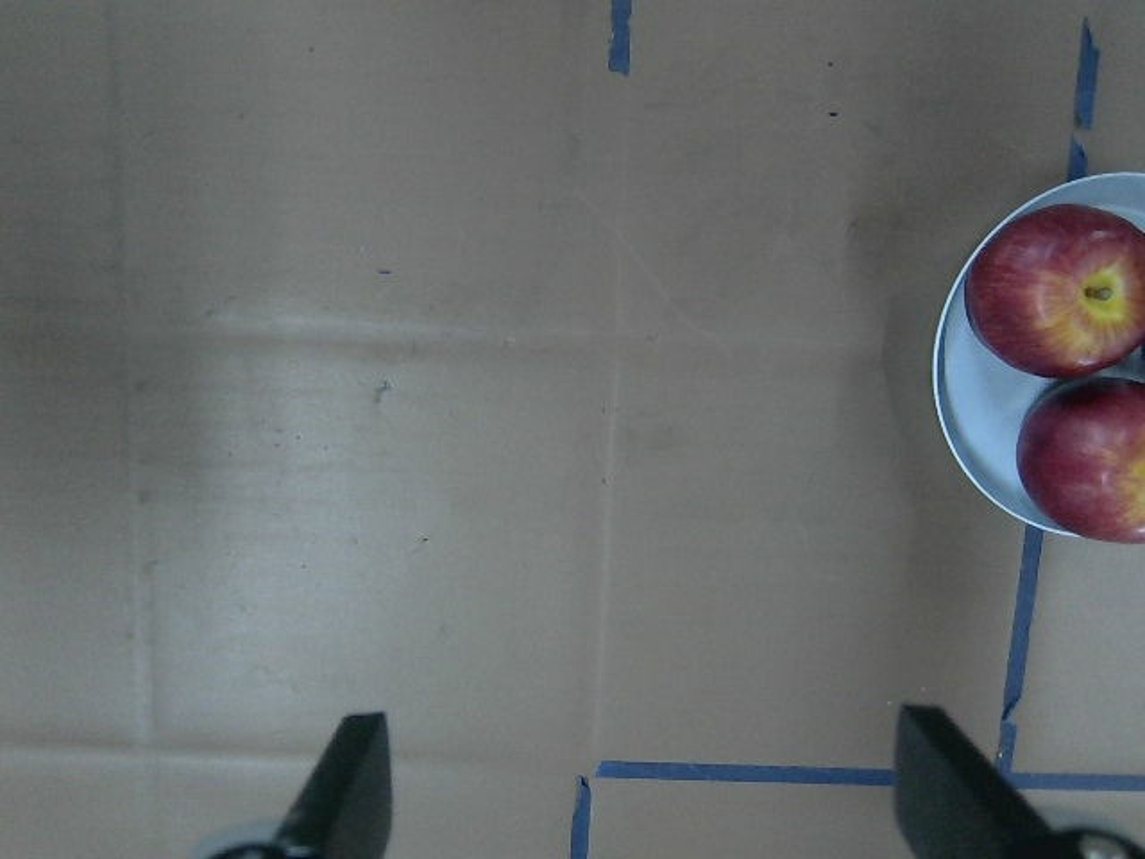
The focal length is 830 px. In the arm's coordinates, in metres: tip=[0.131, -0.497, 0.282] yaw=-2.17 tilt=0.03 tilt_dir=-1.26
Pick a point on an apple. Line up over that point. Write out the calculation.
Apple: at (1056, 287)
Spot straight below the gripper: (593, 499)
Gap right in the image ≈ 0.202 m
Gap up in the image ≈ 0.100 m
Image right, in the arm's axes = (cos(yaw), sin(yaw)) = (cos(-2.17), sin(-2.17)) = (-0.564, -0.826)
Image up, in the arm's axes = (-sin(yaw), cos(yaw)) = (0.826, -0.564)
Move = gap right * image right + gap up * image up = 0.202 * (-0.564, -0.826) + 0.100 * (0.826, -0.564) = (-0.031, -0.223) m
Goal = tip + move = (0.131, -0.497) + (-0.031, -0.223) = (0.100, -0.720) m
Distance to move = sqrt((-0.031)^2 + (-0.223)^2) = 0.225 m
Lined up before moving (within 0.02 m)? 0.225 >= 0.02, so no
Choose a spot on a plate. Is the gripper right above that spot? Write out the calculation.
Plate: at (984, 398)
Spot straight below the gripper: (593, 499)
Gap right in the image ≈ 0.204 m
Gap up in the image ≈ 0.049 m
Image right, in the arm's axes = (cos(yaw), sin(yaw)) = (cos(-2.17), sin(-2.17)) = (-0.564, -0.826)
Image up, in the arm's axes = (-sin(yaw), cos(yaw)) = (0.826, -0.564)
Move = gap right * image right + gap up * image up = 0.204 * (-0.564, -0.826) + 0.049 * (0.826, -0.564) = (-0.075, -0.196) m
Goal = tip + move = (0.131, -0.497) + (-0.075, -0.196) = (0.056, -0.693) m
Distance to move = sqrt((-0.075)^2 + (-0.196)^2) = 0.210 m
Lined up (within 0.02 m)? 0.210 >= 0.02, so no
